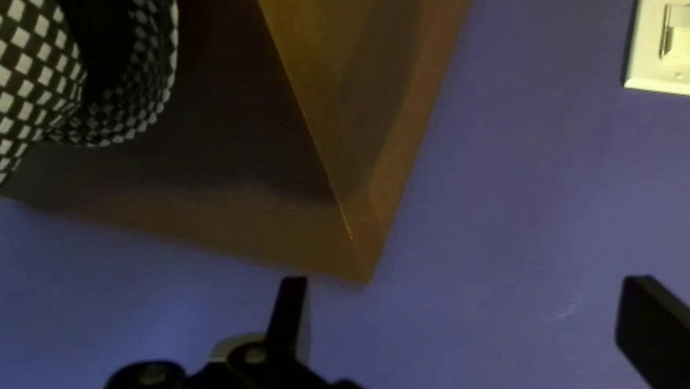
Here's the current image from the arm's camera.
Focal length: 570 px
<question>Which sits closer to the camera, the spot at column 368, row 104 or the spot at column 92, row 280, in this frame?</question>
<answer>the spot at column 368, row 104</answer>
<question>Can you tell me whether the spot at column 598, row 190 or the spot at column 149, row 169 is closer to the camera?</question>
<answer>the spot at column 149, row 169</answer>
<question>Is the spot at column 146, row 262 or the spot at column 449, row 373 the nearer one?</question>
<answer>the spot at column 449, row 373</answer>
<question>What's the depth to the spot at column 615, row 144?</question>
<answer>about 45.7cm</answer>
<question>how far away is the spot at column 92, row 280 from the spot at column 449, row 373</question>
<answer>about 29.7cm</answer>
